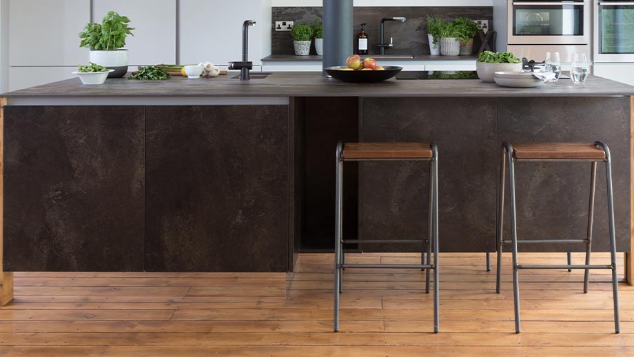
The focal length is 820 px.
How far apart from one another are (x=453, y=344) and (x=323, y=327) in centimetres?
53

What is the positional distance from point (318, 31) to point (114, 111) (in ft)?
12.0

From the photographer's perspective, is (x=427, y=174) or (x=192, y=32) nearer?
(x=427, y=174)

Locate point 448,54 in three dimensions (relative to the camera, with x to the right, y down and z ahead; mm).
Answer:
(1089, -1026, 6766)

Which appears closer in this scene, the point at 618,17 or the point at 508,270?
the point at 508,270

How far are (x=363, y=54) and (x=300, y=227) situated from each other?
10.3 ft

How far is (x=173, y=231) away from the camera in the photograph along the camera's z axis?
3.58 metres

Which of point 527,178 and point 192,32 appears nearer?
point 527,178

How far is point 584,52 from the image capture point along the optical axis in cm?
638

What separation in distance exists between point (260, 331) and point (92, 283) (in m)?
1.08

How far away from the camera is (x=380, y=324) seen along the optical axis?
3342mm

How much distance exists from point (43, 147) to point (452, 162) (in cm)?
179

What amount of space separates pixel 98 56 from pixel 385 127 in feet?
5.38

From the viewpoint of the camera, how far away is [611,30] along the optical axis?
20.9 ft

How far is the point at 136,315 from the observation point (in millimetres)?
3475

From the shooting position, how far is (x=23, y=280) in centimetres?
396

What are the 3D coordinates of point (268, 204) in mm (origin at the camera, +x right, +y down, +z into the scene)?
(-211, 112, 3557)

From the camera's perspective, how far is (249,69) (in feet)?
13.8

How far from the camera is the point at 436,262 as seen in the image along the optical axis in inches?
128

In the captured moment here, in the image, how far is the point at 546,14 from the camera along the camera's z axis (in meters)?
6.42

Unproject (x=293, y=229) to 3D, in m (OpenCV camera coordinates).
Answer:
(-0.10, 0.23, 3.60)
